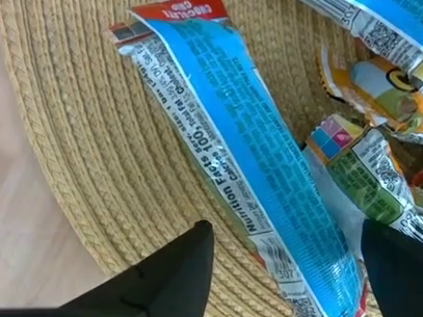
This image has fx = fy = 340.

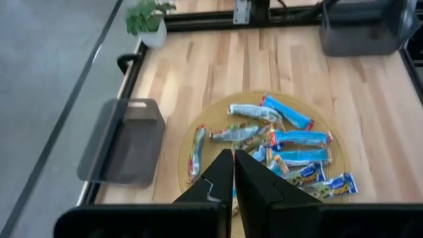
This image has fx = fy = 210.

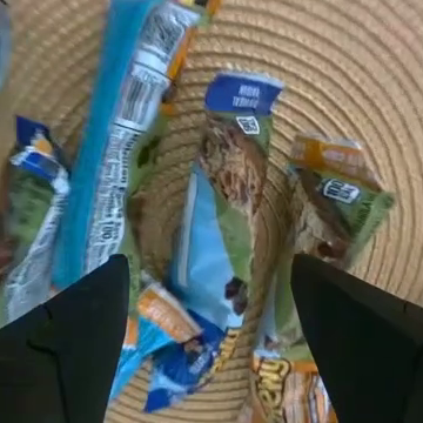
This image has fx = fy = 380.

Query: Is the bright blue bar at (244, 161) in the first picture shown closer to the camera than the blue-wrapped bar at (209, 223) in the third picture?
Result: yes
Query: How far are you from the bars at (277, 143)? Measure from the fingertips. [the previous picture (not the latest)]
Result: 36.0 cm
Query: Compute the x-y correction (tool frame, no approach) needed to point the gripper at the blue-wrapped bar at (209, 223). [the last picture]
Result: left 0.2 cm, up 0.4 cm
